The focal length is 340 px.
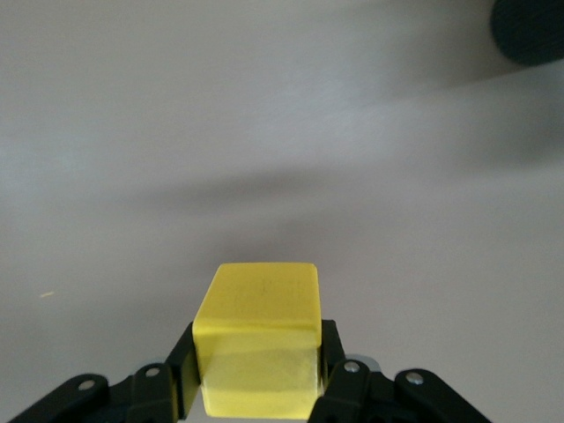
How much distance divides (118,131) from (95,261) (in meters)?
0.165

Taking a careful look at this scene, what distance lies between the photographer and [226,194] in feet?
1.321

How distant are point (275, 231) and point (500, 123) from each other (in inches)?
11.01

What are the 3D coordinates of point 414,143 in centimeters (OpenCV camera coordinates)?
(14.6, -7.8, 38.2)

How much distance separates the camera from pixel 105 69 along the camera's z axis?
38.1cm

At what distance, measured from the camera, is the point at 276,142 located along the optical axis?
38.9 centimetres

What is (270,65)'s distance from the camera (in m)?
0.372

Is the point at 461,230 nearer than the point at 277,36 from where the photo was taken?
No

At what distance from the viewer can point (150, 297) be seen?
1.421 feet

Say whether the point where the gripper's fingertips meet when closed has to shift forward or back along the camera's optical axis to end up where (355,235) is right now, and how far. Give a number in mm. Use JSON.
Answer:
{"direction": "forward", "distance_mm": 241}

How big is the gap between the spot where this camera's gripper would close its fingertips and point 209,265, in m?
0.270

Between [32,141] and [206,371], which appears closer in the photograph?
[206,371]

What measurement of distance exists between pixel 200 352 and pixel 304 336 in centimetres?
4.2

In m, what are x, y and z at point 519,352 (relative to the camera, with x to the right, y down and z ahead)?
(0.296, 0.176, 0.425)

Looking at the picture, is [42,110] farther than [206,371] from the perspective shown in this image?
Yes

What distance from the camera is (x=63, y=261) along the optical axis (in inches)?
16.90

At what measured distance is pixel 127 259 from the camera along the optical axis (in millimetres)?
425

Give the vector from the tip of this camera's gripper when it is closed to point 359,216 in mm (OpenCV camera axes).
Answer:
(100, -56, 236)

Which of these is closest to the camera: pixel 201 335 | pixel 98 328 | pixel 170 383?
pixel 170 383

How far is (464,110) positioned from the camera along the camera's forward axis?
0.372 meters

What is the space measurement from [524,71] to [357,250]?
0.264 m

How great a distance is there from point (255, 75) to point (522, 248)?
0.369 metres

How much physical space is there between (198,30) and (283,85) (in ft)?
0.358

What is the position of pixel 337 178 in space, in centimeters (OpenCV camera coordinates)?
(6.1, -4.0, 39.3)

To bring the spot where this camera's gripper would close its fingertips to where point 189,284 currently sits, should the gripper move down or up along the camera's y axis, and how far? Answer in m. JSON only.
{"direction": "down", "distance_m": 0.030}

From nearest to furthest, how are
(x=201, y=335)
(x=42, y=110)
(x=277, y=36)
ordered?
(x=201, y=335) → (x=277, y=36) → (x=42, y=110)

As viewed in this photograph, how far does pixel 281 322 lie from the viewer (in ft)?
0.427
